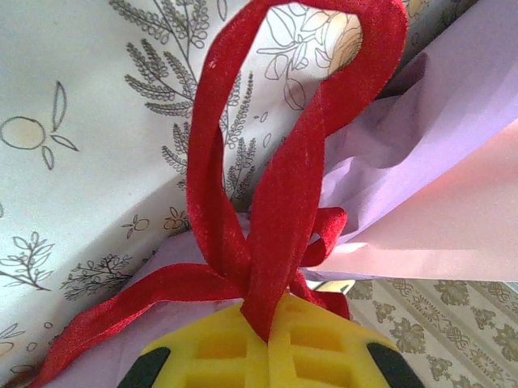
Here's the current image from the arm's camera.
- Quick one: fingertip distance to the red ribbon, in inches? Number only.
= 1
